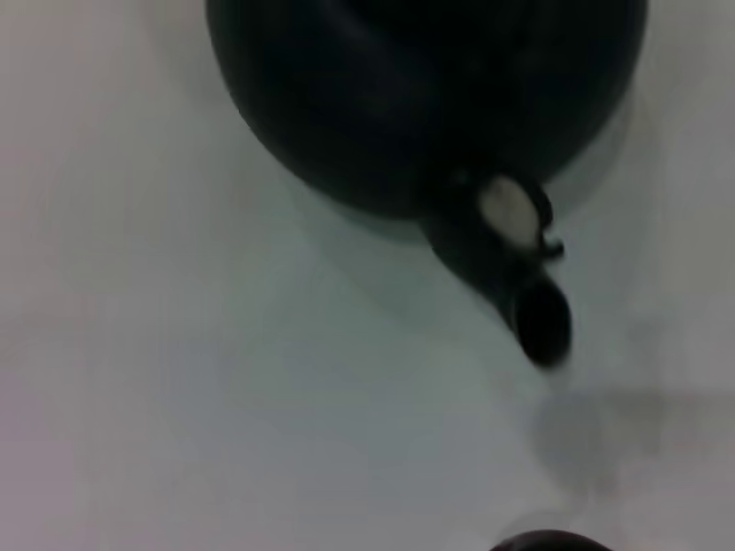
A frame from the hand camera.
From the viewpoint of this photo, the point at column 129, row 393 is 24 centimeters away.
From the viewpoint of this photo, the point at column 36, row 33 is 26 centimeters away.
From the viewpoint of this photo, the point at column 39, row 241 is 24 centimeters away.
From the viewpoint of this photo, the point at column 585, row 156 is 27 centimeters away.
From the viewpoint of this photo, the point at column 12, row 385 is 23 centimeters away.
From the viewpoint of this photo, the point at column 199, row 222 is 25 centimeters away.
